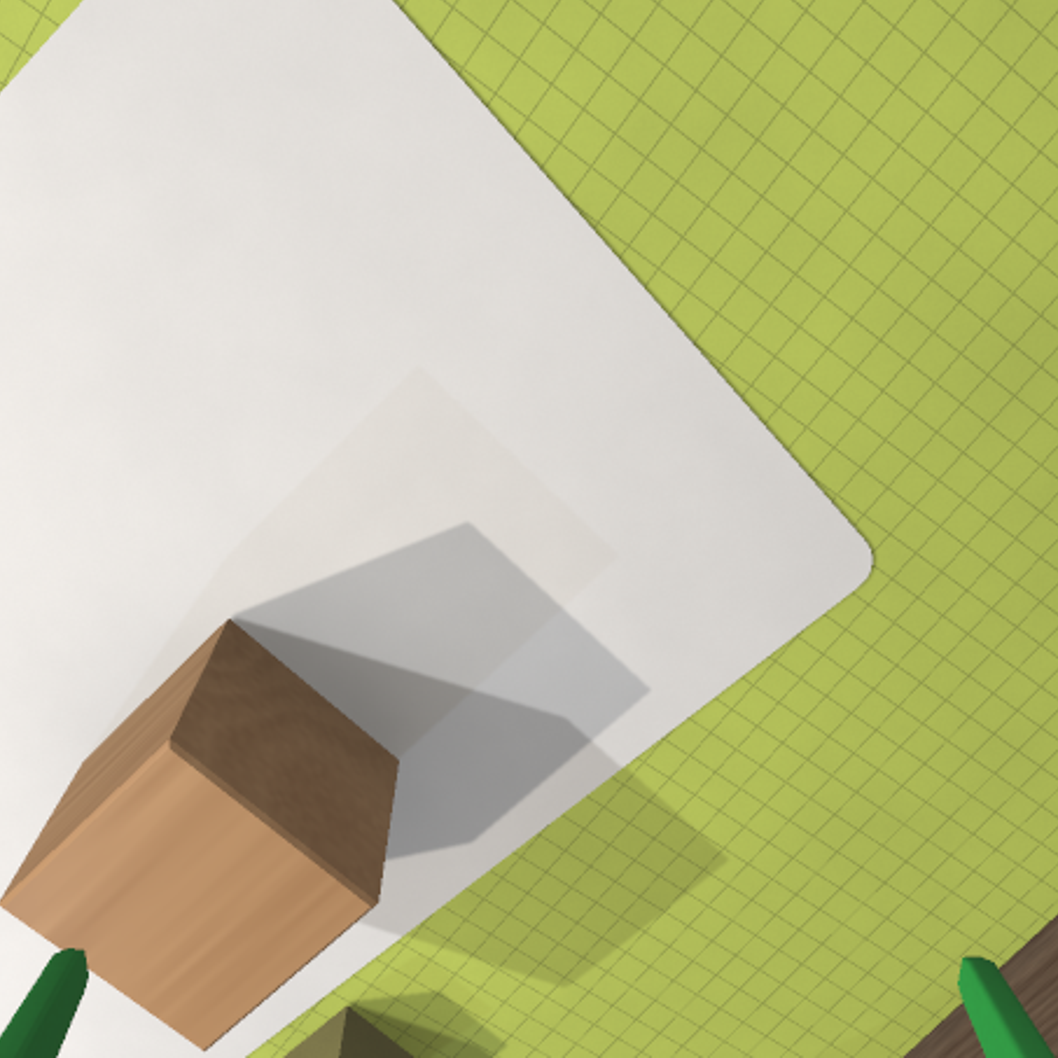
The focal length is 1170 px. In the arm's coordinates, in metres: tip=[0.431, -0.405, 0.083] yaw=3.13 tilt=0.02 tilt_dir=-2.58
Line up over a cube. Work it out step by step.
Cube: pixel (213, 839)
Going straight down, the gripper lands at: (509, 507)
Offset right in the image ≈ -0.065 m
Offset up in the image ≈ -0.054 m
Image right, in the arm's axes = (cos(yaw), sin(yaw)) = (cos(3.13), sin(3.13)) = (-1.000, 0.012)
Image up, in the arm's axes = (-sin(yaw), cos(yaw)) = (-0.012, -1.000)
Move = offset right · image right + offset up · image up = -0.065 · (-1.000, 0.012) + (-0.054) · (-0.012, -1.000) = (0.066, 0.053) m
Goal = tip + move = (0.431, -0.405) + (0.066, 0.053) = (0.497, -0.352) m
Length of the move = √(0.066² + 0.053²) = 0.085 m
Lined up already (within 0.02 m)? 0.085 ≥ 0.02, so no
